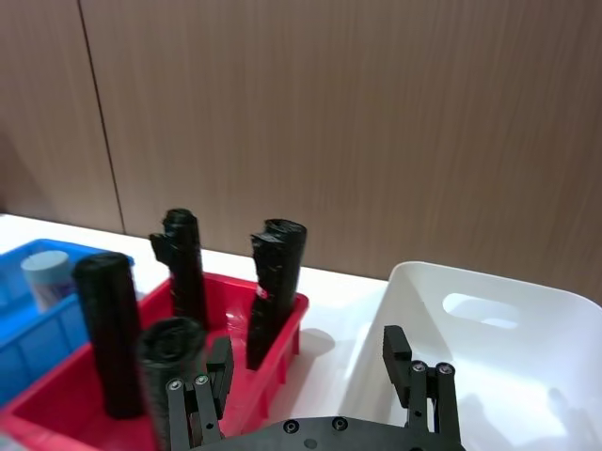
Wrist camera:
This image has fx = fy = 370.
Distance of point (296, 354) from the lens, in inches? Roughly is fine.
17 in
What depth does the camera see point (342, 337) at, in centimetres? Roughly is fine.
47 cm
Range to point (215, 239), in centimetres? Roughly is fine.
67 cm
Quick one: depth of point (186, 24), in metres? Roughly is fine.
0.53 m
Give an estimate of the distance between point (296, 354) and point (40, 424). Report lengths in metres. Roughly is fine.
0.25 m
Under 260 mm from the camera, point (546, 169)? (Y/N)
N
